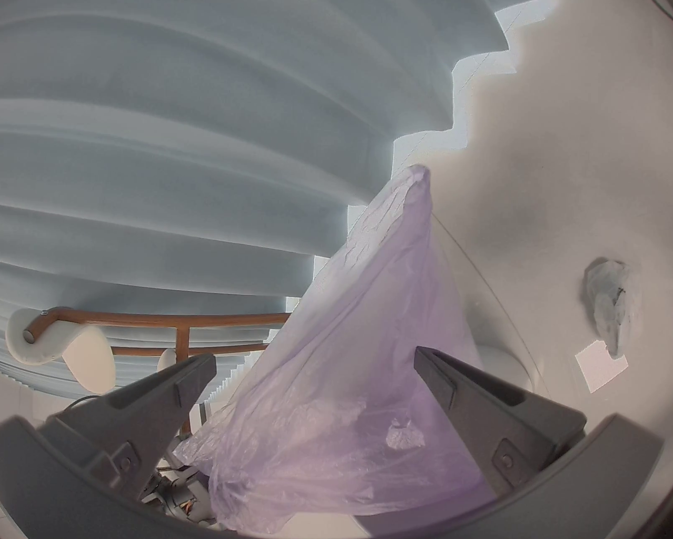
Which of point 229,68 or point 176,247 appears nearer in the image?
point 229,68

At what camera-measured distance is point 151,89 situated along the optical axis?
0.145 metres

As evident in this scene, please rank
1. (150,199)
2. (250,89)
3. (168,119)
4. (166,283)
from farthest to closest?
1. (166,283)
2. (150,199)
3. (250,89)
4. (168,119)

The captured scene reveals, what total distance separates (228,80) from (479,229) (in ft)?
1.437

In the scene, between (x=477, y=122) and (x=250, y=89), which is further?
(x=477, y=122)

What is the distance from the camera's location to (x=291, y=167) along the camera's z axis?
30.7 cm

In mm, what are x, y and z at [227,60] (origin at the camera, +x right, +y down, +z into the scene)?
(-138, -269, 183)

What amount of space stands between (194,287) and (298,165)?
364mm

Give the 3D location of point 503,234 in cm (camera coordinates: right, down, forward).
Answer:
(26.5, -4.9, 29.2)

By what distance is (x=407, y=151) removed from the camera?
1.396ft

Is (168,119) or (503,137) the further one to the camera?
(503,137)

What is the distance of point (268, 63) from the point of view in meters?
0.213

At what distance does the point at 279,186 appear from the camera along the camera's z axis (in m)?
0.399

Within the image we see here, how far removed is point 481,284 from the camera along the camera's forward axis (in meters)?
0.322

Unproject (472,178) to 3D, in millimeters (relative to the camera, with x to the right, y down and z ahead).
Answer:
(244, -155, 329)

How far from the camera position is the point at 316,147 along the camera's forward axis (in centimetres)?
30.3

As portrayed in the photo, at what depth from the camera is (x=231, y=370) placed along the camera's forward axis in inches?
47.43

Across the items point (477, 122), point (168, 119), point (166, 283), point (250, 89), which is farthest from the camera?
point (166, 283)

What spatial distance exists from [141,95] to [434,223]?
50.0cm

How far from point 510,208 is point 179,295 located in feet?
2.485

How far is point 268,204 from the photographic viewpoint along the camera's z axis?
39.1 cm

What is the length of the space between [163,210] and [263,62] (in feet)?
0.905

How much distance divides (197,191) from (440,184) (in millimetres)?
449
